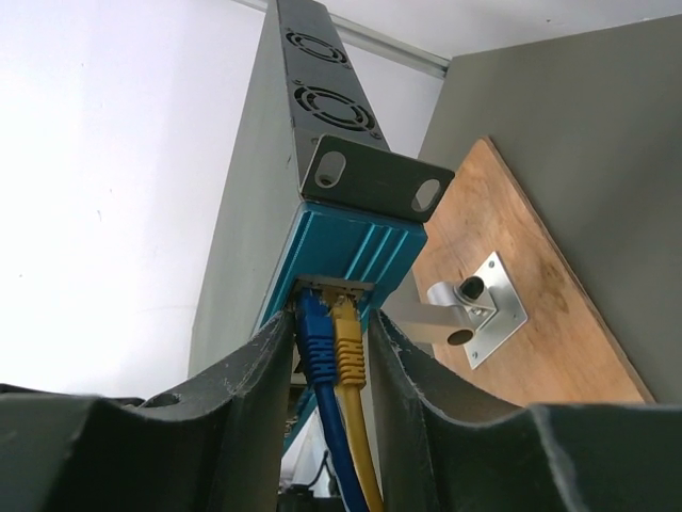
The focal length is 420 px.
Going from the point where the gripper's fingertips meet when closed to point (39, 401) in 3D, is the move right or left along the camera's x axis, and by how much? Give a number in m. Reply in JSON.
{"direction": "left", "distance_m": 0.021}

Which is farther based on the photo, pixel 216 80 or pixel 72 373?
pixel 72 373

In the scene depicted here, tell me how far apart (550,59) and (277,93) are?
1.387 feet

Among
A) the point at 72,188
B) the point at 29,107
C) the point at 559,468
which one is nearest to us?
the point at 559,468

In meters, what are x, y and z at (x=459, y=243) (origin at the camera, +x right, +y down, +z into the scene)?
(0.158, -0.021, 0.556)

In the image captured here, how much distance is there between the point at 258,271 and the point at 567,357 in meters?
0.32

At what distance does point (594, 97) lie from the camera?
40.9 cm

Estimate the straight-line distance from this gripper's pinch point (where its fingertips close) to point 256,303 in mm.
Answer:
31

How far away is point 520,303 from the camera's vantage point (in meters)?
0.43

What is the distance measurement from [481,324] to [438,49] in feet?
1.59

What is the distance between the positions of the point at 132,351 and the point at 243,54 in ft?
2.06

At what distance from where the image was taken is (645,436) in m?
0.03

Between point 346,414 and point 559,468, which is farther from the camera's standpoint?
point 346,414

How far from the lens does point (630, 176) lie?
0.36 m

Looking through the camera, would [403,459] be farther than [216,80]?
No

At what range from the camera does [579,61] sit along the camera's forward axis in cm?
43.8

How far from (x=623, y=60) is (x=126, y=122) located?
2.300 ft

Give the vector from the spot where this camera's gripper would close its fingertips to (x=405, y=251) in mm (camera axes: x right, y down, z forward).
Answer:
(25, -23, -13)

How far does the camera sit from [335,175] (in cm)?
11.9

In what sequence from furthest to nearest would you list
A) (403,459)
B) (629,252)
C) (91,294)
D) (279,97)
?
1. (91,294)
2. (629,252)
3. (279,97)
4. (403,459)

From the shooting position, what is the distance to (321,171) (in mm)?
117

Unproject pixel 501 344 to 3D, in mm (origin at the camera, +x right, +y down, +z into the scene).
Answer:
(172, 90, 445)

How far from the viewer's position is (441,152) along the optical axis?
0.68m

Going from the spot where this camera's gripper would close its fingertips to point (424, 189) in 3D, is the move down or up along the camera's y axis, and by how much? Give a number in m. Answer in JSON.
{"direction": "up", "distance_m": 0.041}

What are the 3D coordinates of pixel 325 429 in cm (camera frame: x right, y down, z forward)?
(-0.4, 4.8, 11.7)

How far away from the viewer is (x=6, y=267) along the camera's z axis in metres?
0.74

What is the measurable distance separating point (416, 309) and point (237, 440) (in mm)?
365
